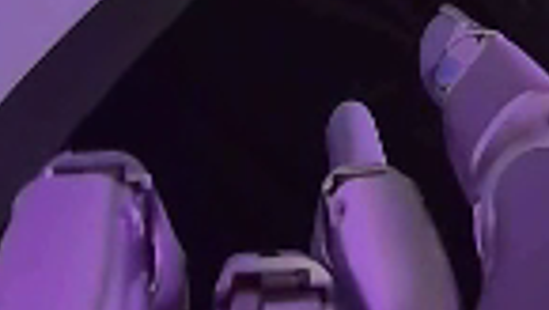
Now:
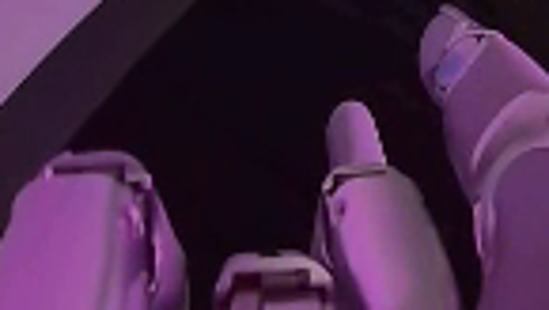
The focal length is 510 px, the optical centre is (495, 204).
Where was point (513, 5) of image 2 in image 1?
[508, 8]
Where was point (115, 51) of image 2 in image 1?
[110, 53]
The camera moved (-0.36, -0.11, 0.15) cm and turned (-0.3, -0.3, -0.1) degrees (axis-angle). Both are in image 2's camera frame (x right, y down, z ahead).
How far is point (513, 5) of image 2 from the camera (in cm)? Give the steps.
In image 1: (508, 8)
Lens distortion: too large to triangulate
Depth by eye ≈ 116.1 cm
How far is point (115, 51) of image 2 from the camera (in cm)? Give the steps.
In image 1: (110, 53)
Lens distortion: too large to triangulate
Depth by eye ≈ 26.0 cm
